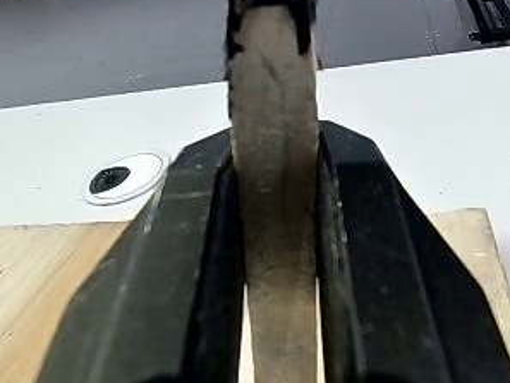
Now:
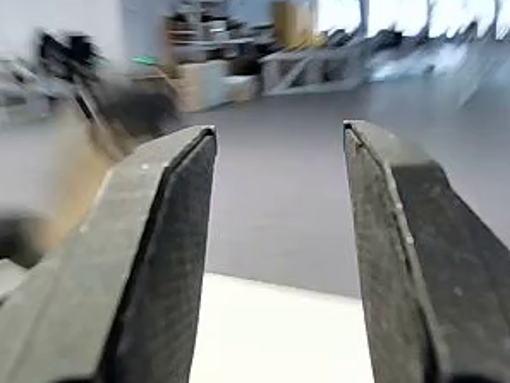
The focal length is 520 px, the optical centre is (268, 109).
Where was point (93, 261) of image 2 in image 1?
on the gripper
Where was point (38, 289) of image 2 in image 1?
on the gripper
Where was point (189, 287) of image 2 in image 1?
on the gripper
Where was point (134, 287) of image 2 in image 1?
on the gripper
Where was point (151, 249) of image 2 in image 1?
on the gripper
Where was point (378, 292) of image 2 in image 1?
on the gripper
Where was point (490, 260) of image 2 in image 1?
on the gripper
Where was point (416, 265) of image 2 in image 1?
on the gripper
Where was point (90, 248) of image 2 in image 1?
on the gripper
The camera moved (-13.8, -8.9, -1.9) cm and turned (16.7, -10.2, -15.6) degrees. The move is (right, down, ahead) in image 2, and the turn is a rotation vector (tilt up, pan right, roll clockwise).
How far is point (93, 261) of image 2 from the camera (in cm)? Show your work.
Match in image 1: it moves with the camera, so can't triangulate
Depth by eye ≈ 6.1 cm
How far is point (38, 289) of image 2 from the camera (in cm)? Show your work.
Match in image 1: it moves with the camera, so can't triangulate
Depth by eye ≈ 6.0 cm
